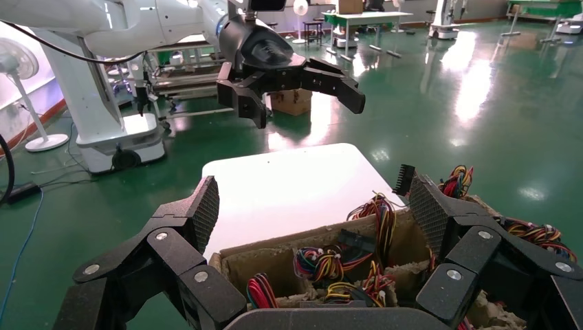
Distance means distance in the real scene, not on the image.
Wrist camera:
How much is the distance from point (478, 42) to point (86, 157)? 22.0 ft
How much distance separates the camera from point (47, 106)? 12.6 ft
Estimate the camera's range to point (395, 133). 9.5 ft
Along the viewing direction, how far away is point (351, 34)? 20.3 ft
